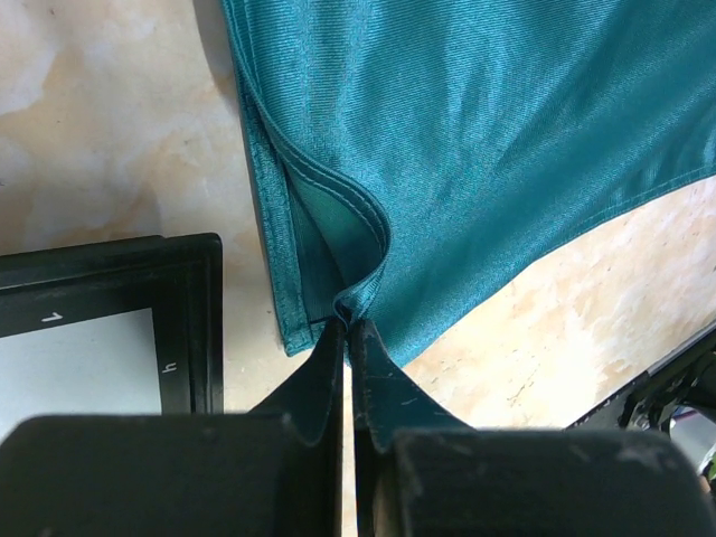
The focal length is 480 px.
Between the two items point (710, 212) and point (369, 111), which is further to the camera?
point (710, 212)

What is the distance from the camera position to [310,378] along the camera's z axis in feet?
0.316

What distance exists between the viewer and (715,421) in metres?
0.419

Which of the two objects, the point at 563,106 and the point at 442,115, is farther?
the point at 563,106

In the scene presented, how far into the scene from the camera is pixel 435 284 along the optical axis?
182 mm

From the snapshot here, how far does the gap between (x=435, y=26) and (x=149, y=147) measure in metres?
0.082

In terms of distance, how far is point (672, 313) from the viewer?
35.8 centimetres

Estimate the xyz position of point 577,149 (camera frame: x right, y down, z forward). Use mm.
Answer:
(87, -47, 192)

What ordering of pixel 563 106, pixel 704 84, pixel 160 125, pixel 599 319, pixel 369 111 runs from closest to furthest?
pixel 160 125, pixel 369 111, pixel 563 106, pixel 704 84, pixel 599 319

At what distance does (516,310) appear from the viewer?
22.9 centimetres

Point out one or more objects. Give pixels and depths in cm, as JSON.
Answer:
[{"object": "napkin", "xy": [539, 113], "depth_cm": 17.3}, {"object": "checkerboard", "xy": [38, 347], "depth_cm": 9.3}]

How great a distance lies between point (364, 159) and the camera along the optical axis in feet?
0.462

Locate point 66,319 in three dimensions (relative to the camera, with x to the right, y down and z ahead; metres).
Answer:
(-0.057, 0.010, 0.094)

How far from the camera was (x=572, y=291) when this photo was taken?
0.823 ft

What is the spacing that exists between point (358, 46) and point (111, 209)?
7.2 centimetres

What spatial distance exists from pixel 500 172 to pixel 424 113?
0.155ft

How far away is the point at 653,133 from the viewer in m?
0.208

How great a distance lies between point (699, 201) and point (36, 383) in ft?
1.073
